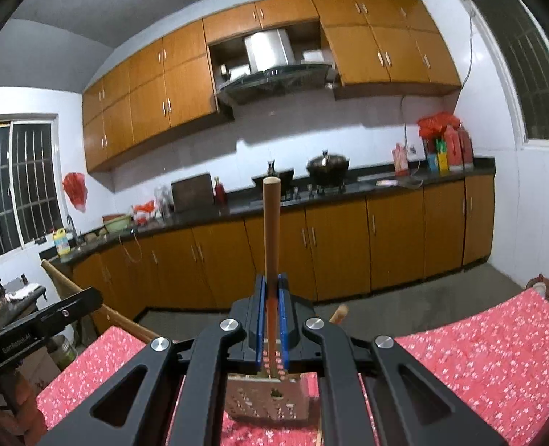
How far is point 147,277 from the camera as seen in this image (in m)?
1.581

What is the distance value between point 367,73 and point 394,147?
2.239 feet

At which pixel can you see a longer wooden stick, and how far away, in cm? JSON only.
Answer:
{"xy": [271, 235], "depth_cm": 9.7}

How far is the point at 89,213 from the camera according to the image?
1.699 meters

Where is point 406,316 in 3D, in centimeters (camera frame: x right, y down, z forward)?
(79.6, 56.3, 109.8)

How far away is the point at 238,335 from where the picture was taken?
0.236ft

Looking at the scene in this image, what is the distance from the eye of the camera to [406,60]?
1116 mm

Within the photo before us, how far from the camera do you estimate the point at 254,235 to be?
54.15 inches

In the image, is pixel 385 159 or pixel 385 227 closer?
pixel 385 227

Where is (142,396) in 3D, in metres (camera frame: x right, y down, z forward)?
(-0.036, 0.048, 0.039)

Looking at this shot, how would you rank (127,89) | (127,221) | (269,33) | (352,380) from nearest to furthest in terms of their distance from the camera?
(352,380), (269,33), (127,89), (127,221)

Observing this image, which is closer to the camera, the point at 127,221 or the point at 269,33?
the point at 269,33

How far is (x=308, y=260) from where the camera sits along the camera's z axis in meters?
1.374

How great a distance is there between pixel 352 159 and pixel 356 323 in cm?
124.1

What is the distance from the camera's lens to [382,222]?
1.251 m

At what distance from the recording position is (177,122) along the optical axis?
4.789 feet

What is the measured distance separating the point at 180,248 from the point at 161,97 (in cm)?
120.7

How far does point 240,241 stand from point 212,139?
3.317 feet
